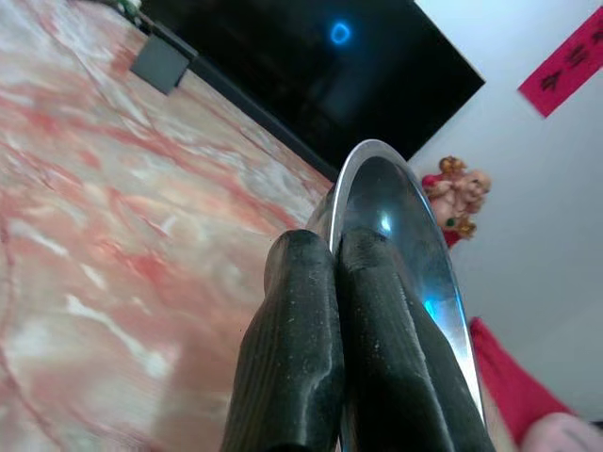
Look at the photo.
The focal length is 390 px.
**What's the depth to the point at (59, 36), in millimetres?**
483 mm

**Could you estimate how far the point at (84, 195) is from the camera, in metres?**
0.296 m

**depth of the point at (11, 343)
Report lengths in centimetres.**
18.7 cm

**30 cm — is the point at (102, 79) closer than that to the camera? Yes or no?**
no

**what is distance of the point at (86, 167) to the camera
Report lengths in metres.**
0.321 m

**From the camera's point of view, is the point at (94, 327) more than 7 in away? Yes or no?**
yes

